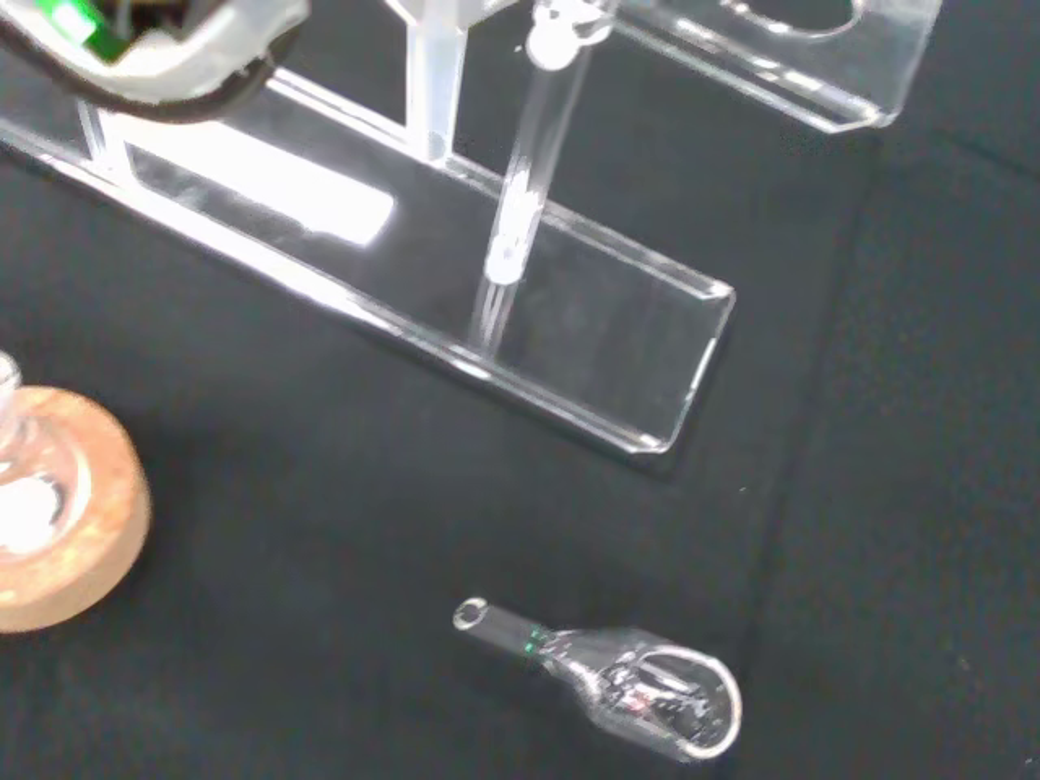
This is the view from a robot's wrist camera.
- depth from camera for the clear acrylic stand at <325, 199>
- about 0.452 m
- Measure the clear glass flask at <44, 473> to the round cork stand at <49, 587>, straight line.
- about 0.038 m
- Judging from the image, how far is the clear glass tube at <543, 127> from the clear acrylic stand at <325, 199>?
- about 0.134 m
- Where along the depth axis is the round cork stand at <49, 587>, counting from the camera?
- about 0.326 m
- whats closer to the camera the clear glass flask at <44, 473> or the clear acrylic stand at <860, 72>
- the clear acrylic stand
